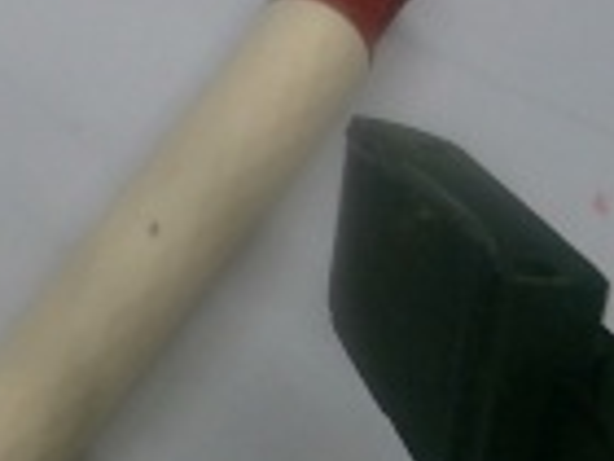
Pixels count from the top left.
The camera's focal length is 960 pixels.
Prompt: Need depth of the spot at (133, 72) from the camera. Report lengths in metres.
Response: 0.192 metres

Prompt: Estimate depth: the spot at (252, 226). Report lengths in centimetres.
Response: 17.5 centimetres

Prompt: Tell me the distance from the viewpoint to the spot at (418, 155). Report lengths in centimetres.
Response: 9.7 centimetres

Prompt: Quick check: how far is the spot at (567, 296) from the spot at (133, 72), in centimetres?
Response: 13.2 centimetres

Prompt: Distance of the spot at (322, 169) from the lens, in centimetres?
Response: 19.0 centimetres

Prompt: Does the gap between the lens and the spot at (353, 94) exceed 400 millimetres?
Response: no

